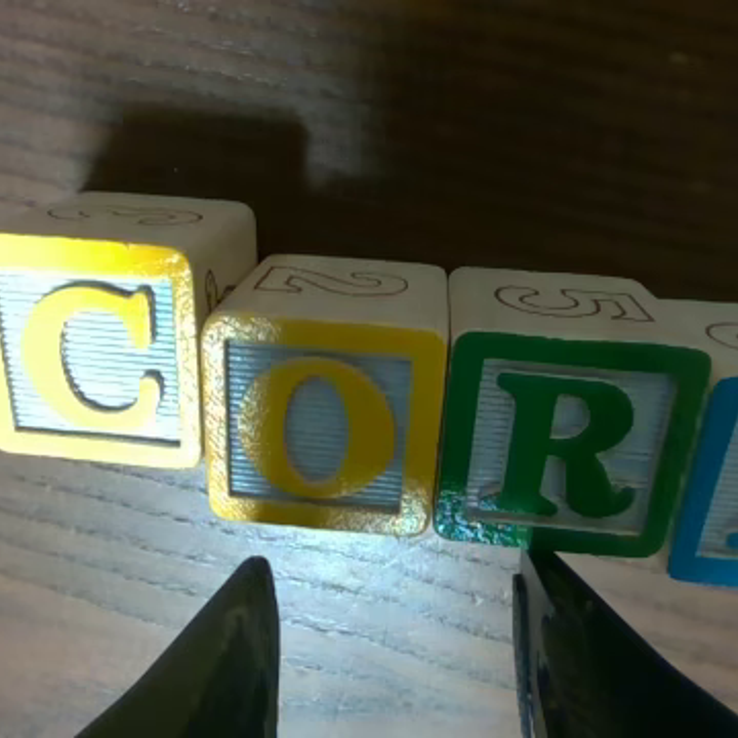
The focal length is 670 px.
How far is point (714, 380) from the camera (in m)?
0.078
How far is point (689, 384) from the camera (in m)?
0.077
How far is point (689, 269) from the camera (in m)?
0.102
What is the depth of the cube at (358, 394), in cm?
8.2
